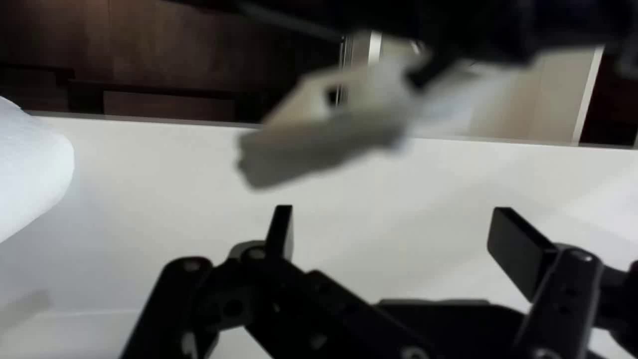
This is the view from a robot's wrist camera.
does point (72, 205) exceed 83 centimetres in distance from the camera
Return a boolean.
false
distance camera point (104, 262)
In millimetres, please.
roughly 368 millimetres
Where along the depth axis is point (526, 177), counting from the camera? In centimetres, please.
roughly 41.5 centimetres
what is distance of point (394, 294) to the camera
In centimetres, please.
roughly 43.6 centimetres
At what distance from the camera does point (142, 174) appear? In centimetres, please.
roughly 34.7 centimetres
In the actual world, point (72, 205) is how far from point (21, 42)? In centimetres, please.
roughly 96.2 centimetres
